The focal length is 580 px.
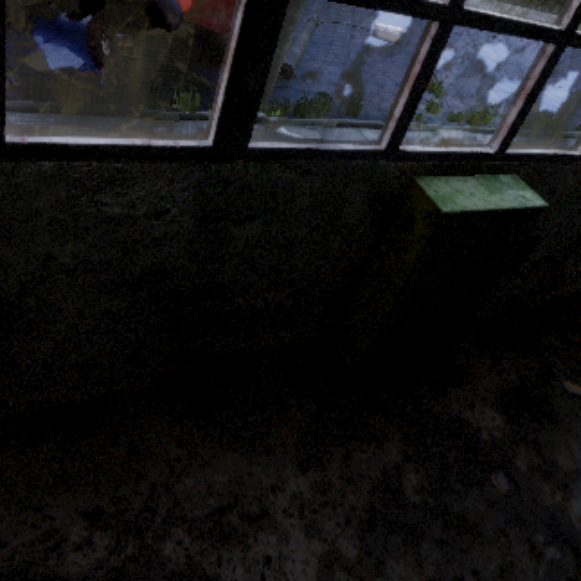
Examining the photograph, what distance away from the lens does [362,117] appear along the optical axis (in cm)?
1123

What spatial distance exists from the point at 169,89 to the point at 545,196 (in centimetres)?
676

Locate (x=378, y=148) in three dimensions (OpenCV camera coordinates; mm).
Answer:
(711, -1144, 4389)

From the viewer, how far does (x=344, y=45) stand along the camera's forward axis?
1398 centimetres

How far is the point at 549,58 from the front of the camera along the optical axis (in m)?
4.35

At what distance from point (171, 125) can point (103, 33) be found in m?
1.77

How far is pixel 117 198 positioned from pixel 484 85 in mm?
14003

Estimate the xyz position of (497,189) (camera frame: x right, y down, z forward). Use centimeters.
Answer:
(188, -93, 494)

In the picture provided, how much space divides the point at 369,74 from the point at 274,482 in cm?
1052

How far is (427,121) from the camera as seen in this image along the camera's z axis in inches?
474

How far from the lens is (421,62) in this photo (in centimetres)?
389

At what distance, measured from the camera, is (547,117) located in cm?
1364

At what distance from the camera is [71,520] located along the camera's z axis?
15.5 feet

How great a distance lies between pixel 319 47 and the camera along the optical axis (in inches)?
526

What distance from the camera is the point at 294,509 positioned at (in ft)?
17.0

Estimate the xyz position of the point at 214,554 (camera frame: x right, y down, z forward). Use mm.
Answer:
(-529, 1951, 4789)

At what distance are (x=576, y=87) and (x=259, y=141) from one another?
17.9 metres
